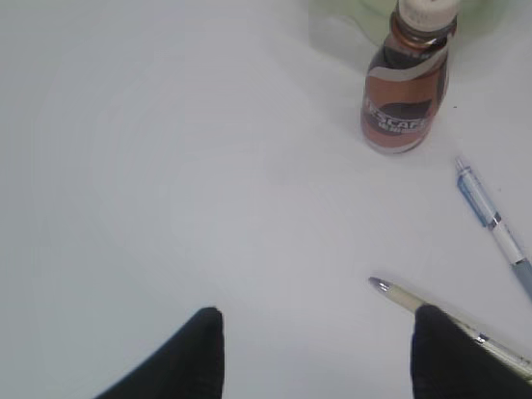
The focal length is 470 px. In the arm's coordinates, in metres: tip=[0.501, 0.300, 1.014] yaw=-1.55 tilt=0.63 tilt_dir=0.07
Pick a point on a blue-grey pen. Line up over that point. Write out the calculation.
Blue-grey pen: pixel (469, 185)
Going straight down, the gripper lands at: (323, 343)
Gap right in the picture ≈ 0.116 m
Gap up in the picture ≈ 0.122 m
Picture right, in the arm's axes = (cos(yaw), sin(yaw)) = (cos(-1.55), sin(-1.55)) = (0.021, -1.000)
Picture up, in the arm's axes = (-sin(yaw), cos(yaw)) = (1.000, 0.021)
Move = gap right * picture right + gap up * picture up = 0.116 * (0.021, -1.000) + 0.122 * (1.000, 0.021) = (0.124, -0.113) m
Target = tip + move = (0.501, 0.300) + (0.124, -0.113) = (0.625, 0.187) m
Length of the move = sqrt(0.124^2 + (-0.113)^2) = 0.168 m
Lined up already (within 0.02 m)? 0.168 >= 0.02, so no
